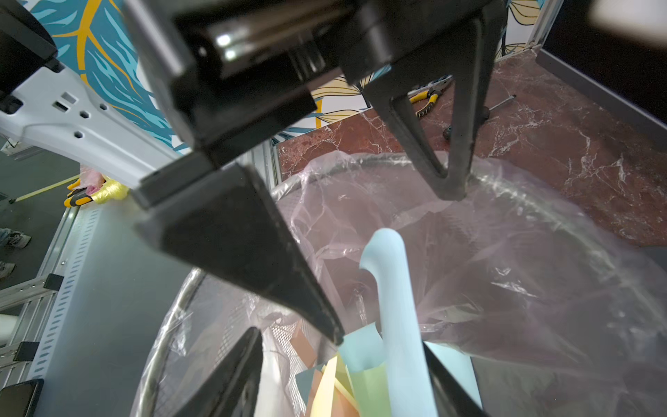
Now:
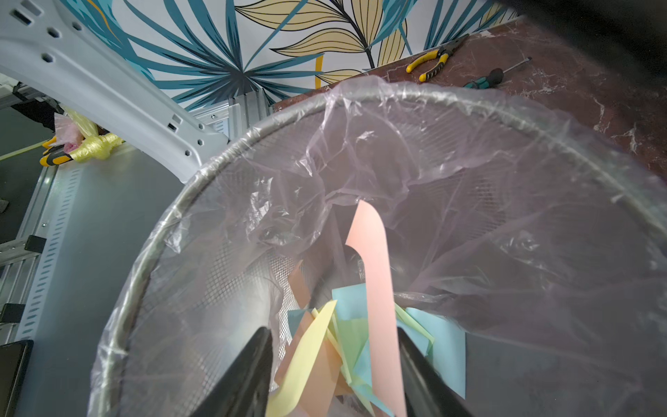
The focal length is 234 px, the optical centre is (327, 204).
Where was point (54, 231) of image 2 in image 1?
[72, 269]
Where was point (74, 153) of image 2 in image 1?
[95, 195]
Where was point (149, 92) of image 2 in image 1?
[163, 150]
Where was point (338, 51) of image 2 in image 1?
[336, 95]
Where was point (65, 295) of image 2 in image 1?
[77, 332]
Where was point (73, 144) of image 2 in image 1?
[94, 187]
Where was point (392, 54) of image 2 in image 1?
hidden
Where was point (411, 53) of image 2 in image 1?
hidden
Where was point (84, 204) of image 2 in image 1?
[101, 242]
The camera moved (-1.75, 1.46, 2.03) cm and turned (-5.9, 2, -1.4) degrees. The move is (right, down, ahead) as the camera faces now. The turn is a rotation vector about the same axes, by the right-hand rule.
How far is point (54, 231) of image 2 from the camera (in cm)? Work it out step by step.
Match in image 1: (72, 269)
Lens distortion: small
With the camera's turn undone = (72, 269) rotated by (5.9, -2, 1.4) degrees = (58, 239)
Parallax in y = 239 - 231 = 8 px, too small to triangulate
Depth: about 50.6 cm
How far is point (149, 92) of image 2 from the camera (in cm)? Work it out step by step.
Match in image 1: (163, 150)
Lens distortion: small, but non-square pixels can throw off triangulation
Depth: about 22.5 cm
